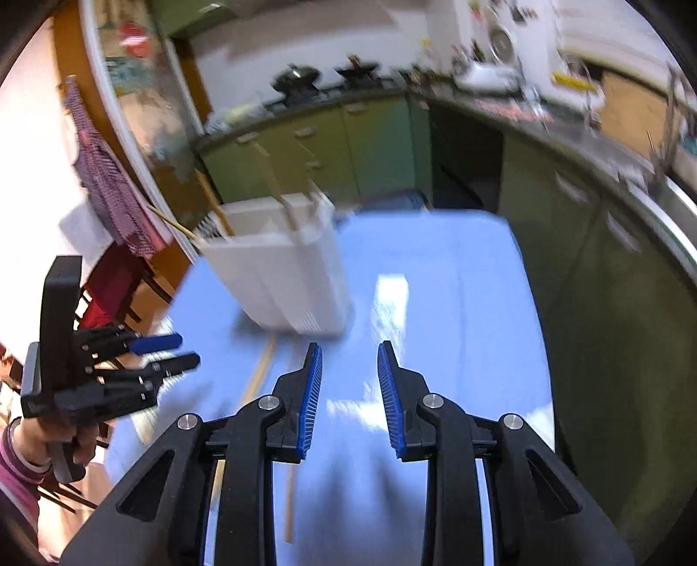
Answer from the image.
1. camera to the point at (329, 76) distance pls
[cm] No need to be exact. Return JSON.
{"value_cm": 150}
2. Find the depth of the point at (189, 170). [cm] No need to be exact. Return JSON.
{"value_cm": 121}
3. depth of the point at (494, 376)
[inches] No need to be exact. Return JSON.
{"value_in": 10}
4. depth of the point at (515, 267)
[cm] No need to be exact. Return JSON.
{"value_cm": 33}
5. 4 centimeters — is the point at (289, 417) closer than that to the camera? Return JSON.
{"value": false}
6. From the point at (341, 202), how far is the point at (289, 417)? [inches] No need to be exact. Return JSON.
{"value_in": 70}
